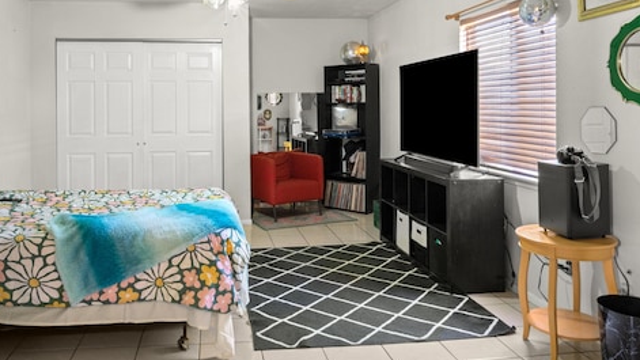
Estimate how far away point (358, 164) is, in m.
5.99
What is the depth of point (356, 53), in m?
6.14
